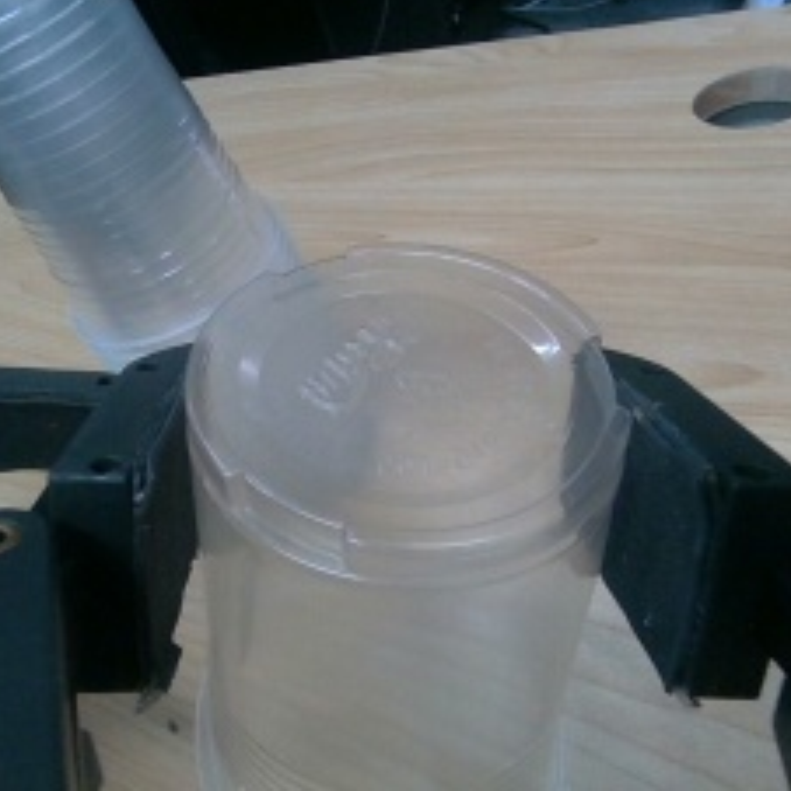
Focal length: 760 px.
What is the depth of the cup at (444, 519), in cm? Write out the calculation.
Real size: about 4.5 cm
Edges: (197, 519), (607, 519)
Size in the image = 607 - 197 = 410 px
Depth = focal length * real size / size in the image = 760 * 4.5 / 410 = 8.3 cm
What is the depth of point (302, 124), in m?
0.486
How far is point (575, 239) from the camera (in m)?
0.313
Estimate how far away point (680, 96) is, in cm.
35.8
